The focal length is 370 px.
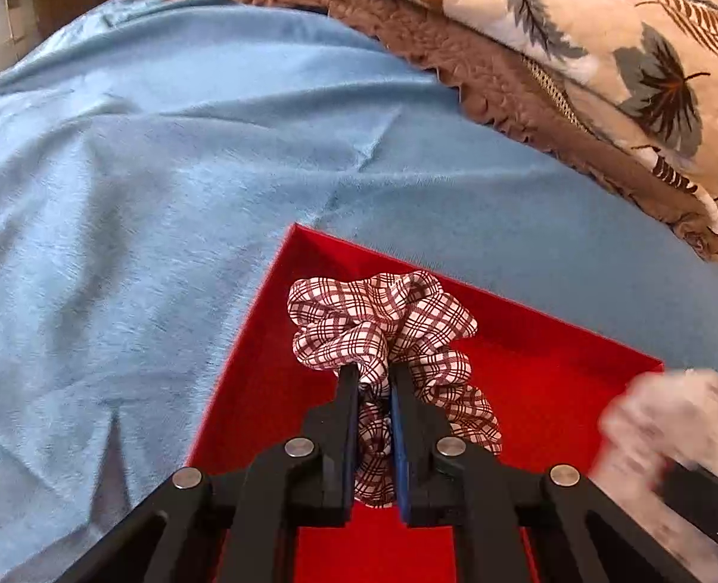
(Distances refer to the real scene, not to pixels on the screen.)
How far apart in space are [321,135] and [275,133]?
0.034 metres

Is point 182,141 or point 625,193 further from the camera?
point 625,193

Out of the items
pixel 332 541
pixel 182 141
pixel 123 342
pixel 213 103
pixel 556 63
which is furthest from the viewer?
pixel 556 63

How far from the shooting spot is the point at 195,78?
0.252 meters

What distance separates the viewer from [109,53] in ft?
0.817

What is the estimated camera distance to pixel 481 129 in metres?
0.317

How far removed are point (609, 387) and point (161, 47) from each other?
47.7 centimetres

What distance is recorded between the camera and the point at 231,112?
232 mm

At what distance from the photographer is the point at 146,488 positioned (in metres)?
0.115

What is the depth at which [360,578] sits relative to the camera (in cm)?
11.6

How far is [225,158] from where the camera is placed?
21.1 centimetres

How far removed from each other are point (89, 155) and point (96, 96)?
10.6 cm

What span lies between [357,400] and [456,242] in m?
0.148

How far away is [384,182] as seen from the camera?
0.231 m

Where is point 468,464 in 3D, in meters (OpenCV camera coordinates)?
(0.023, 0.038, 0.071)

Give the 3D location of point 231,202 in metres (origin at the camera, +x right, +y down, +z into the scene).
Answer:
(-0.074, -0.051, 0.198)

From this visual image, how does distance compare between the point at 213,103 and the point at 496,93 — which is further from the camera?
the point at 496,93

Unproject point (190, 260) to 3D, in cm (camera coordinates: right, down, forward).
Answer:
(-8.7, -1.5, 17.4)

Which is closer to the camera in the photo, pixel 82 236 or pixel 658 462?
pixel 658 462

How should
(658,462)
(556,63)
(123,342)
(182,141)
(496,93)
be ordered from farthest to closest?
(496,93)
(556,63)
(182,141)
(123,342)
(658,462)

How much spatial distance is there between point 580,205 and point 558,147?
0.078 m

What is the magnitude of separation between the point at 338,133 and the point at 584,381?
23.8 centimetres

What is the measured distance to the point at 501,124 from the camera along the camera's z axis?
0.329 m
